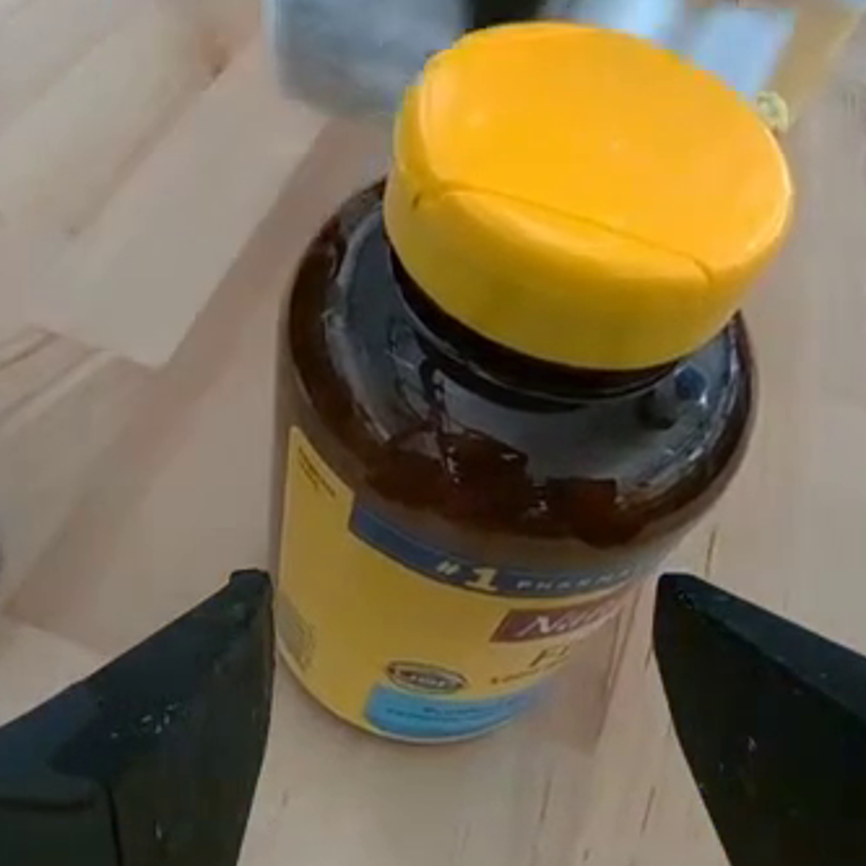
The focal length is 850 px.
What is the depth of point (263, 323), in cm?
25.1
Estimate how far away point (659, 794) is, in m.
0.19
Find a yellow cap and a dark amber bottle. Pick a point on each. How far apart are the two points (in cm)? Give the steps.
Yellow cap: pixel (591, 180), depth ~ 9.2 cm
Dark amber bottle: pixel (516, 404), depth ~ 10.6 cm
Difference across the image ~ 2.4 cm
Depth difference = 10.6 - 9.2 = 1.4 cm
Distance = sqrt(difference across the image**2 + depth difference**2) = sqrt(2.4**2 + 1.4**2) = 2.8 cm
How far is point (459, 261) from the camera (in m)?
0.09
